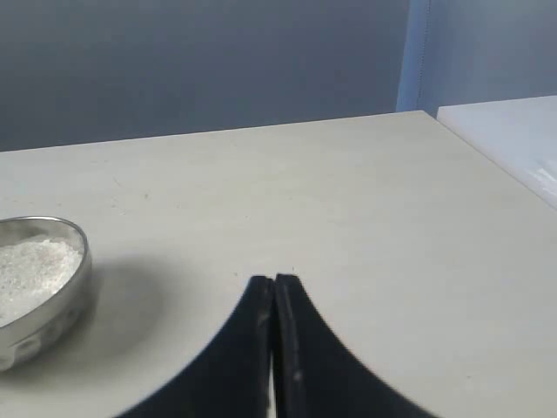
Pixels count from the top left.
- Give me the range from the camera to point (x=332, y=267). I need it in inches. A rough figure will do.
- 16 inches
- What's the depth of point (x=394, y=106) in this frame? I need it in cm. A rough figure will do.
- 99 centimetres
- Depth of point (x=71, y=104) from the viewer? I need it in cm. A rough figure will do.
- 83 centimetres
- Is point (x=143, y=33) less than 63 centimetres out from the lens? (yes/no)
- No
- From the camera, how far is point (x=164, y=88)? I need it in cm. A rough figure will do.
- 85 centimetres
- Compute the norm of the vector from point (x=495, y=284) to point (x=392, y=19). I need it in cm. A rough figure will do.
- 67 centimetres
